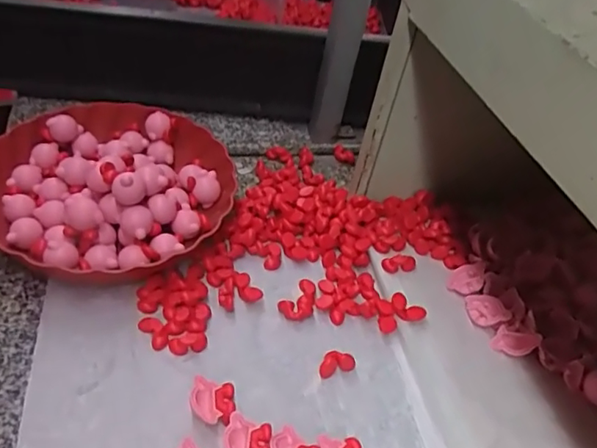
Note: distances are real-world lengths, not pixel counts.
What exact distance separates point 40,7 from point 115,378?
41.4 cm

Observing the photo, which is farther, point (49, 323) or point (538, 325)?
point (538, 325)

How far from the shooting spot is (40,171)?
538mm

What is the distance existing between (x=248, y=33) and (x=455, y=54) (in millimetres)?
275

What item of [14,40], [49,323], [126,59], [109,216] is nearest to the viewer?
[49,323]

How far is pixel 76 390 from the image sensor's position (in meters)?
0.404

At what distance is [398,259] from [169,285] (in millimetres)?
216

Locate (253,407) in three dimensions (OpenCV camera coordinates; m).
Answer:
(-0.035, 0.140, 0.416)

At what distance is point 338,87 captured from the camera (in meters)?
0.644

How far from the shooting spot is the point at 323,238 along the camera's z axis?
0.538 m

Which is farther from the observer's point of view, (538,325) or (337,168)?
(337,168)

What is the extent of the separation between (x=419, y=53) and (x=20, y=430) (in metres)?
0.431

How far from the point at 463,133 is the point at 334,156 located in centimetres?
17.9

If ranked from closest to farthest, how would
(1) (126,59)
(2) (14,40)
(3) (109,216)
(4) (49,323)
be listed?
1. (4) (49,323)
2. (3) (109,216)
3. (2) (14,40)
4. (1) (126,59)

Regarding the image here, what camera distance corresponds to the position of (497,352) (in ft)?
1.564

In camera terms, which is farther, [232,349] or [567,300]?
[567,300]

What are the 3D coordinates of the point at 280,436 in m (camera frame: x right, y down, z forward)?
(-0.014, 0.155, 0.399)

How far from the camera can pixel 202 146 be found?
1.939 ft

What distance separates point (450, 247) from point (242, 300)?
0.703ft

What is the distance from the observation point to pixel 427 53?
0.471m

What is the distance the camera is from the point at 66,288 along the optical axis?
0.464 meters

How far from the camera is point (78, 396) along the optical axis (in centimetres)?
40.3

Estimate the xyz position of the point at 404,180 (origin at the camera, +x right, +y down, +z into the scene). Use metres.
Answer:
(0.108, -0.045, 0.572)
